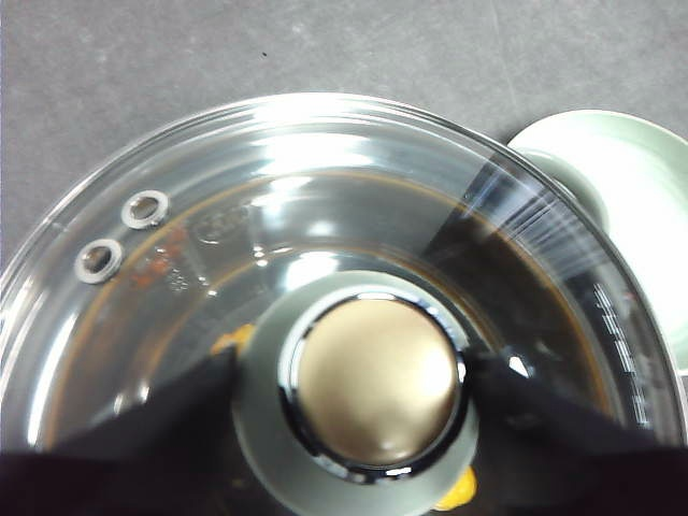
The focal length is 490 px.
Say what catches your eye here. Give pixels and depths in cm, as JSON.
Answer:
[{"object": "knob", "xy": [371, 381], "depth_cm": 11.4}]

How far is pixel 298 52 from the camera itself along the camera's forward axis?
40.3 centimetres

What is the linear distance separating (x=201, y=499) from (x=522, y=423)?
0.069 m

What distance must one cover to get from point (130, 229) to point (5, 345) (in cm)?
5.8

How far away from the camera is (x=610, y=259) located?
7.56 inches

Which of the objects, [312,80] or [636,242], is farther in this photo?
[312,80]

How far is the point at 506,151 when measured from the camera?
206 millimetres

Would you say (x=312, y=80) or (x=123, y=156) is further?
(x=312, y=80)

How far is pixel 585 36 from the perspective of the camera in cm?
43.9

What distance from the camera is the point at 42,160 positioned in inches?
13.66

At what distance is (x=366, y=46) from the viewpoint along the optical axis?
0.412m

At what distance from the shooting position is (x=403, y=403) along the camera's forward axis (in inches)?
4.42

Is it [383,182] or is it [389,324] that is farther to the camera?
[383,182]

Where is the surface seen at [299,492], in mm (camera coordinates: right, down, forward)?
(-12, 55, 115)

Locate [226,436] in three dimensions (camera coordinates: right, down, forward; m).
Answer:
(-0.030, 0.043, 0.117)

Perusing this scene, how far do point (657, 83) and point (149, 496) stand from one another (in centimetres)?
49.2

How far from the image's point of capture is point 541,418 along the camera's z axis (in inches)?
3.51

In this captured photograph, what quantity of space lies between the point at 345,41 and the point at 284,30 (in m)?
0.052
